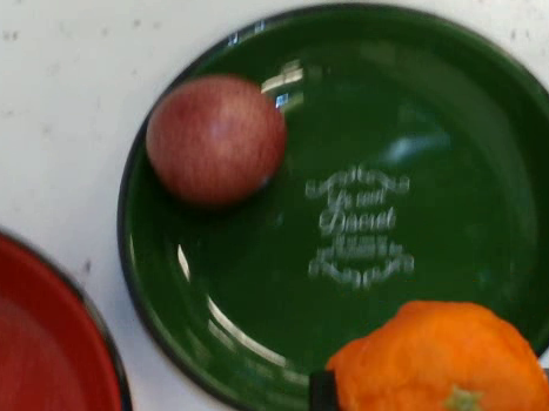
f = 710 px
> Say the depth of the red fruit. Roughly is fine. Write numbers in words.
Thirty-two centimetres
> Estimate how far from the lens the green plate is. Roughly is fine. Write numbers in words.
Thirty-eight centimetres
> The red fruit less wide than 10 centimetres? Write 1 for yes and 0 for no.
1
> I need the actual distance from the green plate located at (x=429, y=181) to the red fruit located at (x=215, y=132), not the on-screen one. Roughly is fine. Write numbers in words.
Twelve centimetres
